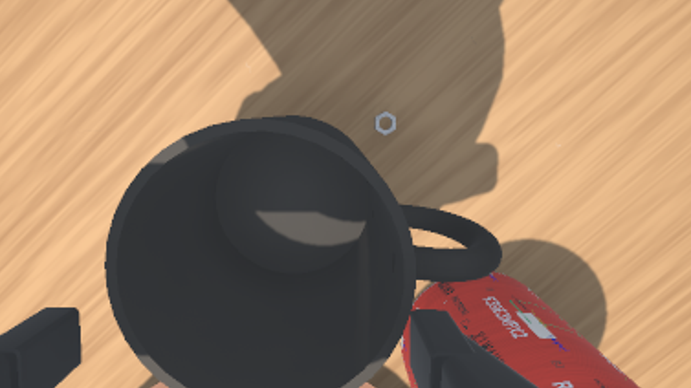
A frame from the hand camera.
Guess how far the mug @ (274, 266) is from the lens. 23.3 centimeters
What distance separates the nut @ (387, 130) from the camera? 22.2 centimeters
Depth to pixel (110, 57), please. 21.7 centimeters
How far does the camera sit from pixel (30, 215)? 22.9 centimeters
